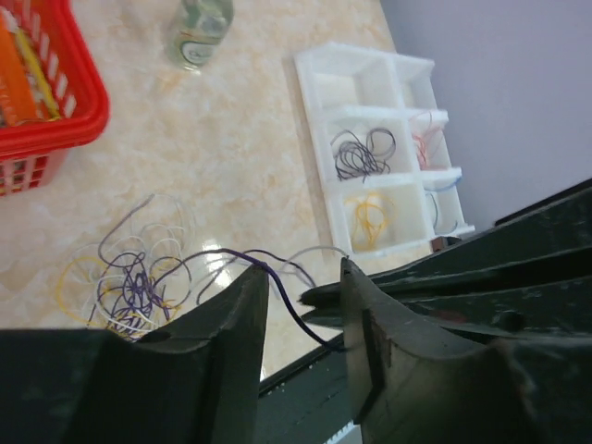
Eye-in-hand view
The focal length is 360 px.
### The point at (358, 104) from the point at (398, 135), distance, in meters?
0.109

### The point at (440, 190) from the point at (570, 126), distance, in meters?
0.254

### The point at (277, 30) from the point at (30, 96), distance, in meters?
0.464

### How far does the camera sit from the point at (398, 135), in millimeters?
672

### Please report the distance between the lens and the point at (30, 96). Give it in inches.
11.2

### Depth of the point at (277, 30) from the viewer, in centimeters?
64.1

